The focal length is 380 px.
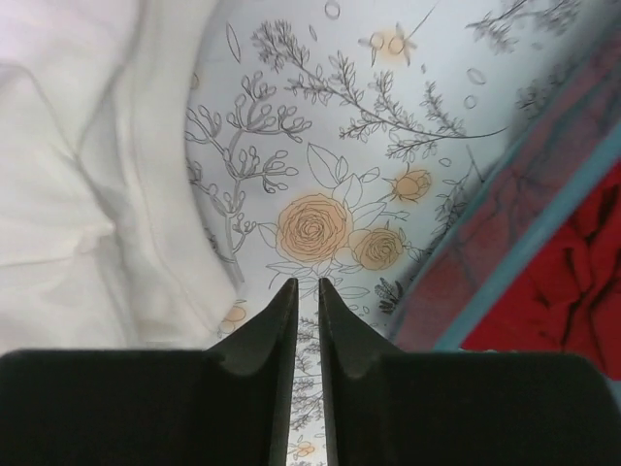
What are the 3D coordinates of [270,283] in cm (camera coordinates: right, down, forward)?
(-2.2, 2.5, 20.7)

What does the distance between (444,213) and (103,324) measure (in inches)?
7.65

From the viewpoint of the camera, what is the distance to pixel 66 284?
0.602ft

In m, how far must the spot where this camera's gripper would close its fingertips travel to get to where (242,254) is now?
0.06

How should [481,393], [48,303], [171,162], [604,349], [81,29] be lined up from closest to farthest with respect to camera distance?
[481,393], [81,29], [171,162], [48,303], [604,349]

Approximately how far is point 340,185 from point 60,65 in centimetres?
12.5

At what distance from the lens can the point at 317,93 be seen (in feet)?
0.54

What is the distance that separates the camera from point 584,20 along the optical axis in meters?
0.17

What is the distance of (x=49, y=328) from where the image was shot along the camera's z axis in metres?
0.20

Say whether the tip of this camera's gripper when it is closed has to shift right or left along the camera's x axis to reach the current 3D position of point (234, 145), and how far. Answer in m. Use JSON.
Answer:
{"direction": "left", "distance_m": 0.032}

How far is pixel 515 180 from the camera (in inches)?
7.33

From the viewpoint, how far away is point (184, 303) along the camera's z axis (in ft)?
0.66

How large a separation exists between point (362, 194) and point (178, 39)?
10.6 centimetres

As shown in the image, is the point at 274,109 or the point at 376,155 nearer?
the point at 274,109

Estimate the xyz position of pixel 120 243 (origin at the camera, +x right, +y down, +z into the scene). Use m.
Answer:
(-0.089, 0.003, 0.178)

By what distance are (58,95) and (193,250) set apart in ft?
0.28

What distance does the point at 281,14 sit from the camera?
0.15 meters

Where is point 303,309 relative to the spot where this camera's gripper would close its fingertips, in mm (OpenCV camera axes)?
(-3, 22, 71)

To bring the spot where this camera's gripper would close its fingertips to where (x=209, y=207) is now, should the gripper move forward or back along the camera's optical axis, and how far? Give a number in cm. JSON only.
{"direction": "forward", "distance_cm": 3.0}

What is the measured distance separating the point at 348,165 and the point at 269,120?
4.4 centimetres

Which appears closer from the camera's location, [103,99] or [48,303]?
[103,99]

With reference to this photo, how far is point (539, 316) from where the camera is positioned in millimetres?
236

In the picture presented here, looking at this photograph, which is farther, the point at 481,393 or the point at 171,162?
the point at 171,162

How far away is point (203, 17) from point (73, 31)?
0.05 meters

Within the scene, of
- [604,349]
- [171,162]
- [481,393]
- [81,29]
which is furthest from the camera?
[604,349]

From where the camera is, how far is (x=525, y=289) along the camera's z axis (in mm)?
227

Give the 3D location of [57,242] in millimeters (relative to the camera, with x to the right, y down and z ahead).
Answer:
(-115, 2, 172)
